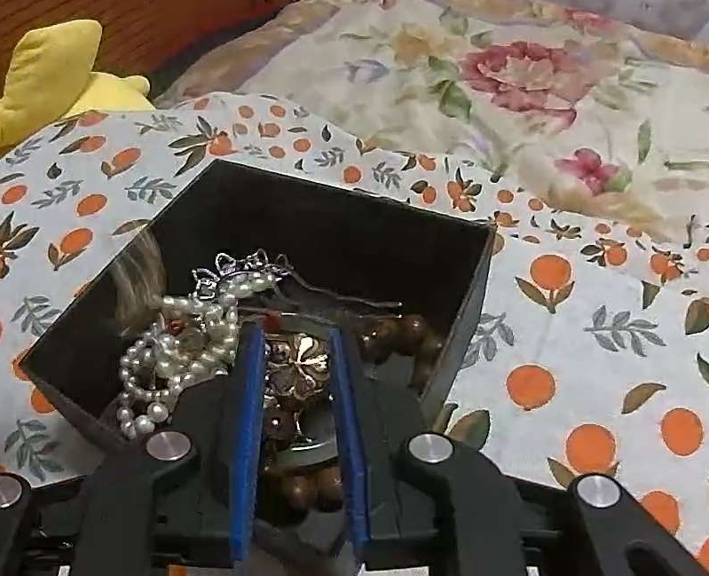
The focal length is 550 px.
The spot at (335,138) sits 64.4 cm from the camera.
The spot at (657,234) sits 62.9 cm from the camera.
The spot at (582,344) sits 22.6 cm from the camera.
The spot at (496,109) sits 85.2 cm from the camera.
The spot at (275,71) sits 89.7 cm from the camera.
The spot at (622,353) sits 22.1 cm from the camera.
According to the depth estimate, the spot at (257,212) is 24.3 cm from the camera.
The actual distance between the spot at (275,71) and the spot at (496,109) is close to 38.9 cm.
